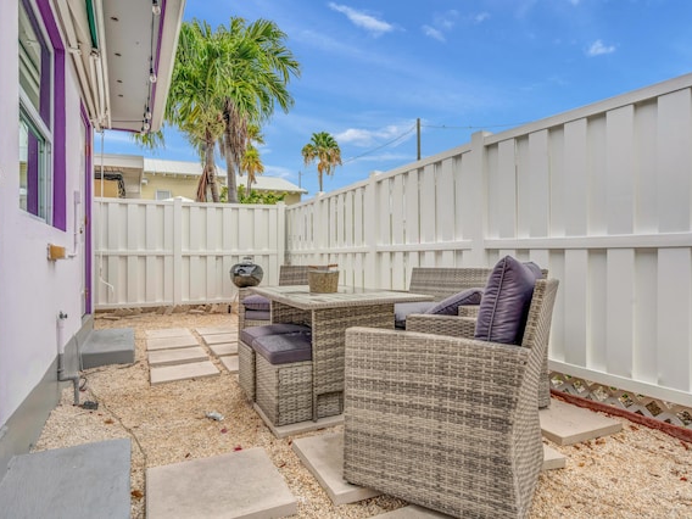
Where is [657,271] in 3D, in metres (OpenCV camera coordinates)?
(1.76, 0.07, 2.31)

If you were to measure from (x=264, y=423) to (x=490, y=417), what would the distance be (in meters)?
1.49

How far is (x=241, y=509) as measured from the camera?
1.53 meters

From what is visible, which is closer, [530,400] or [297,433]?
[530,400]

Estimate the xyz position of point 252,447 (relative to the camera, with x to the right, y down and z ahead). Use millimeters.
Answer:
(-495, 997, 2107)

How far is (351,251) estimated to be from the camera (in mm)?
5386

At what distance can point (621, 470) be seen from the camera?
6.26 feet

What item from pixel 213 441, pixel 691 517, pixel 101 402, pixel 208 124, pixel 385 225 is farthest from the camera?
pixel 208 124

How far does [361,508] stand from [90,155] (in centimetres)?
510

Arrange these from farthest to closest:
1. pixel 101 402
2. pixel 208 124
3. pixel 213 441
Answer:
1. pixel 208 124
2. pixel 101 402
3. pixel 213 441

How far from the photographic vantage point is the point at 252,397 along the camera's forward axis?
271 cm

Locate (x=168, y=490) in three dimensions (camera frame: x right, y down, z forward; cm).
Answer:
(-75, 97, 166)

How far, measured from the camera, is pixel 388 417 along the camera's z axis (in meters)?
1.62

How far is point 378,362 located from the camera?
5.38 feet

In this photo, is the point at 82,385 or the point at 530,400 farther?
the point at 82,385

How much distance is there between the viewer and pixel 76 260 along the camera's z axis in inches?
148

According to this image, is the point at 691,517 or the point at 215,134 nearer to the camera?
the point at 691,517

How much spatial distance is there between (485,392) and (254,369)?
167 centimetres

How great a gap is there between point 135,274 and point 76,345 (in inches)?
128

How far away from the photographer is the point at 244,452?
2.01 meters

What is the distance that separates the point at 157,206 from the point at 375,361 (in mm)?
6183

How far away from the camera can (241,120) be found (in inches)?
372

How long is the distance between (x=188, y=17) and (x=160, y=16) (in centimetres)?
740
